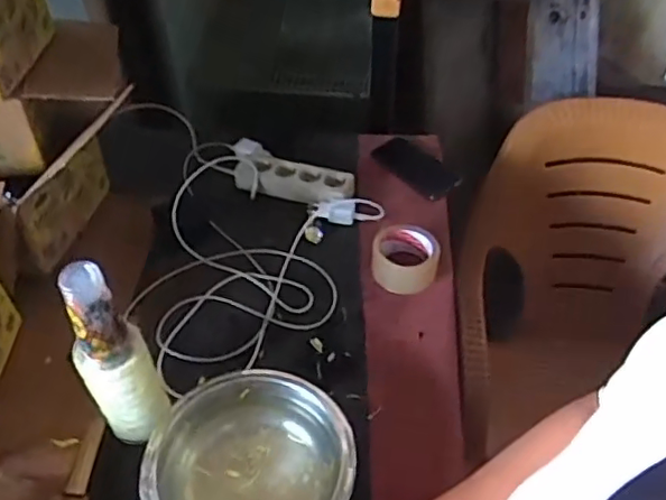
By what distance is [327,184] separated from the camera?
3.599ft

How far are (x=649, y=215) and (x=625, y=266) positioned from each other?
4.50 inches

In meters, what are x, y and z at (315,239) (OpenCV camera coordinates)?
(-0.028, -0.017, 1.046)

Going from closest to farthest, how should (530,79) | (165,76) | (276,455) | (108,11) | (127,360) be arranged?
(127,360)
(276,455)
(108,11)
(165,76)
(530,79)

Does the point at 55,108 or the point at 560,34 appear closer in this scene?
the point at 55,108

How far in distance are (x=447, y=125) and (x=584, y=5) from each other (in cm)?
49.2

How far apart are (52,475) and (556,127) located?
106.1 centimetres

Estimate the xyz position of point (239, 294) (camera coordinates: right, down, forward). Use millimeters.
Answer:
(-138, 65, 958)

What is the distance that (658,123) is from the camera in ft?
4.222

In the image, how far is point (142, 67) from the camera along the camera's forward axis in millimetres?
1214

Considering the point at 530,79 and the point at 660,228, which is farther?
the point at 530,79

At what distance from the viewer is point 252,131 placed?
1.367 m

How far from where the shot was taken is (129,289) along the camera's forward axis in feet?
3.409

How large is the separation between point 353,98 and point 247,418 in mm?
837

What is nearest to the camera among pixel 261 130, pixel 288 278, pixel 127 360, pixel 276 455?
pixel 127 360

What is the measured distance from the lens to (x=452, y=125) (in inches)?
61.57

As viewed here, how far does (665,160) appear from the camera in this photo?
50.90 inches

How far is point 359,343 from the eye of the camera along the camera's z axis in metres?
0.912

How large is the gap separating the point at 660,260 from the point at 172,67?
1056 millimetres

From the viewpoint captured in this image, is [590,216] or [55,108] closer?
[55,108]

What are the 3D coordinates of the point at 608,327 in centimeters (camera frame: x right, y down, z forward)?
(58.4, 16.5, 137.9)

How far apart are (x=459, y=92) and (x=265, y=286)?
820 millimetres

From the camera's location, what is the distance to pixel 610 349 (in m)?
1.371
